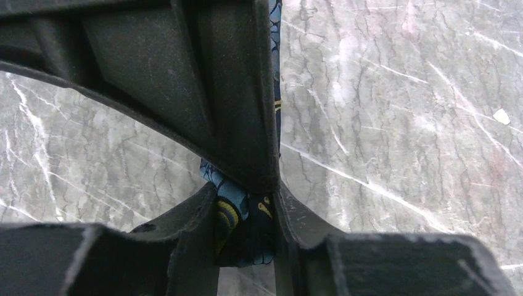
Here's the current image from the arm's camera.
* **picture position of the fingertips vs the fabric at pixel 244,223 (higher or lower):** higher
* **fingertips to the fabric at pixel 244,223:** 3.8 centimeters
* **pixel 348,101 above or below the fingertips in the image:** above
